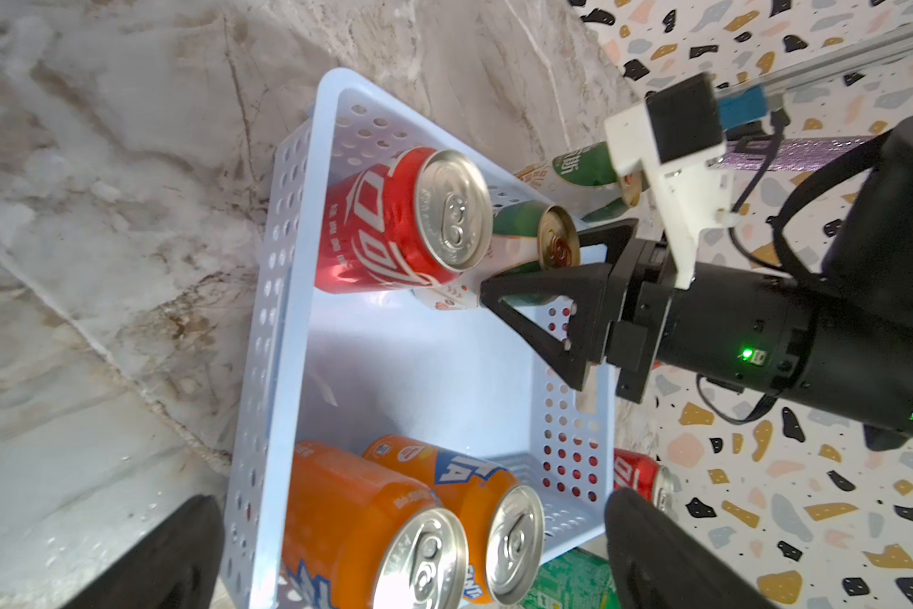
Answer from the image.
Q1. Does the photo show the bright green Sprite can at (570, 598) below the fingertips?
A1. Yes.

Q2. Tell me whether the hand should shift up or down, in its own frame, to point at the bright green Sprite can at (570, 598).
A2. It's down.

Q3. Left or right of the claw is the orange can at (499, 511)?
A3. It's right for the orange can at (499, 511).

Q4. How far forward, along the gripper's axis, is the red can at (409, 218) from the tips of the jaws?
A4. 10.3 centimeters or so.

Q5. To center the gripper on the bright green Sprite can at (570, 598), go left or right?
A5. Easy: right.

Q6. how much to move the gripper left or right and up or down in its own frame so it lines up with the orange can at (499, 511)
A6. It's 4.4 centimeters to the right and 9.4 centimeters down in the gripper's frame.

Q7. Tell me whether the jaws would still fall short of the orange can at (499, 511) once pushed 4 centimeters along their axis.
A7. yes

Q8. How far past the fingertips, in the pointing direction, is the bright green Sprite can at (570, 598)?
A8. Roughly 11.9 centimeters.

